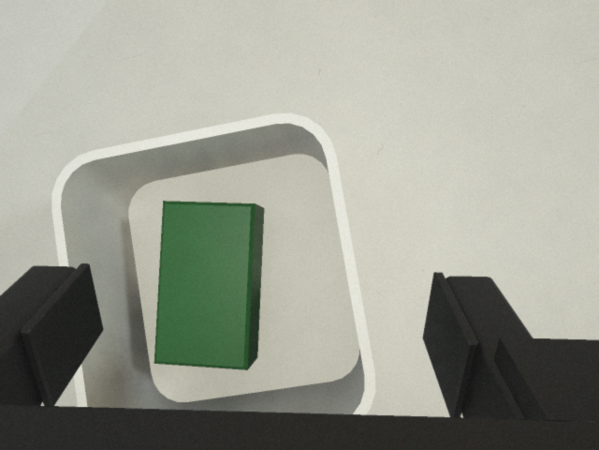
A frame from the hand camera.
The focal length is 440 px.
Given the gripper's current pointing direction, how far ahead of the fingertips is the block?
Answer:
About 5.8 cm.
What direction, left or right, puts the gripper in line with the block?
Answer:
Left.
How should I move — left/right, up/down — so the gripper aims at the spot at pixel (186, 22)?
Answer:
Left 4.7 cm; up 6.0 cm.
Determine whether the spot at pixel (153, 178) is positioned to the right of the gripper in the frame. Write 1 for yes and 0 for no.
Answer:
0
Estimate how much forward motion is left before the fingertips draw even with the bin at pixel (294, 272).
Answer:
About 7.8 cm.
what sideways move puts the gripper in line with the bin?
Answer:
Right 0.5 cm.
Is the spot at pixel (153, 178) still farther away than 20 cm along the line the tool tip is pointing? Write 1 for yes and 0 for no.
Answer:
0
